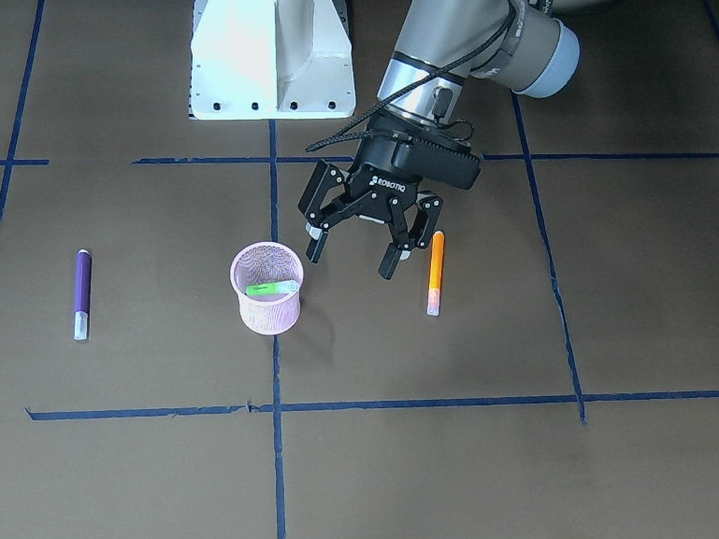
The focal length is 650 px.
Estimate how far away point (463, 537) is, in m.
0.778
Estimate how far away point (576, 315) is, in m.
0.908
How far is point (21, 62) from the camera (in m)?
1.056
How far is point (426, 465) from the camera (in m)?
0.813
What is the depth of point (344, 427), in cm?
82.9
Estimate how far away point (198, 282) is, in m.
0.906
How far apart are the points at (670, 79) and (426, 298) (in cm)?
61.9
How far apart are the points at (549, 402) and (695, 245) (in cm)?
36.2
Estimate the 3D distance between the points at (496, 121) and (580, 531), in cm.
64.6
